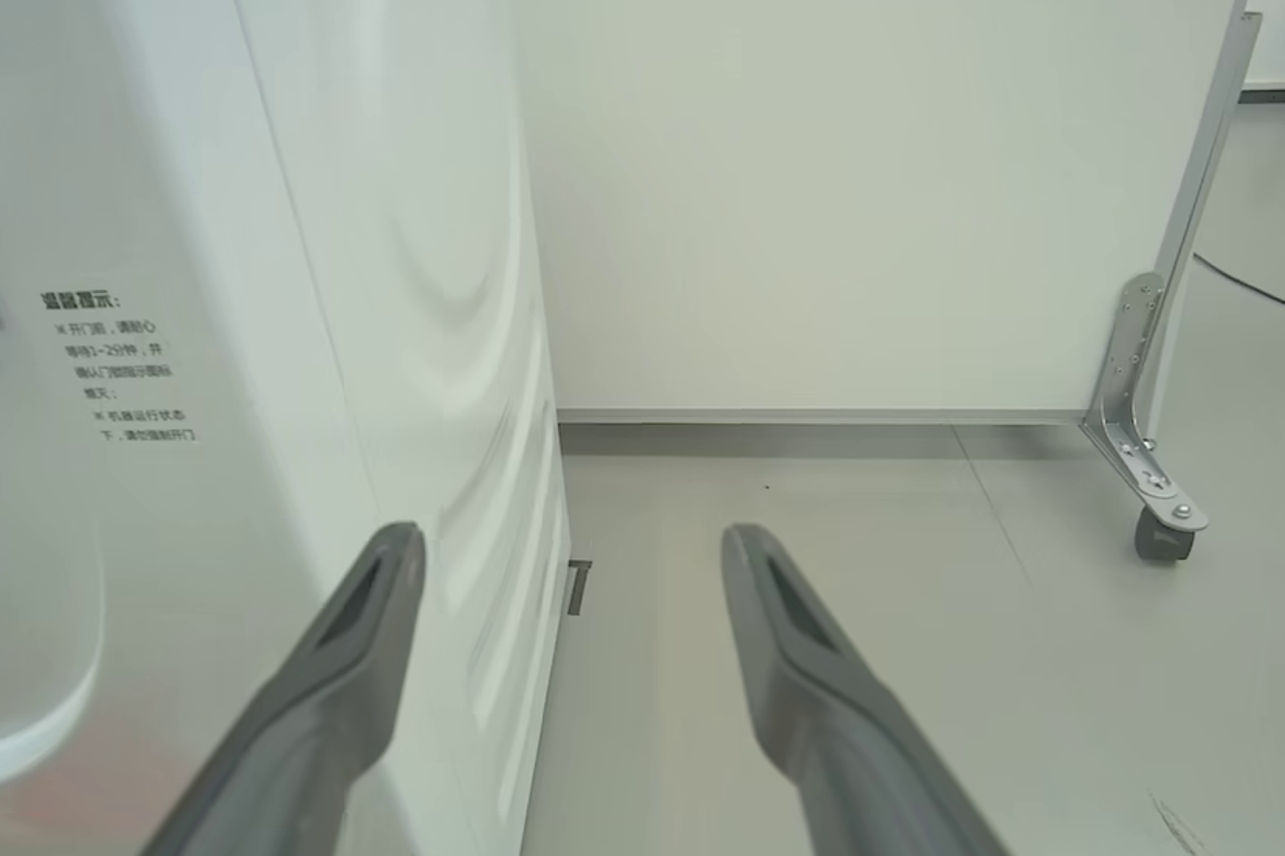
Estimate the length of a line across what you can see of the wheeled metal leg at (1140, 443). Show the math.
Actual span ≈ 26.0 cm
Endpoints: (1117, 308), (1160, 560)
Apparent span = √((1160 - 1117)² + (560 - 308)²) = 256 px
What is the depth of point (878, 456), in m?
0.928
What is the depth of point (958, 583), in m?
0.747
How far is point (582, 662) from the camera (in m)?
0.718
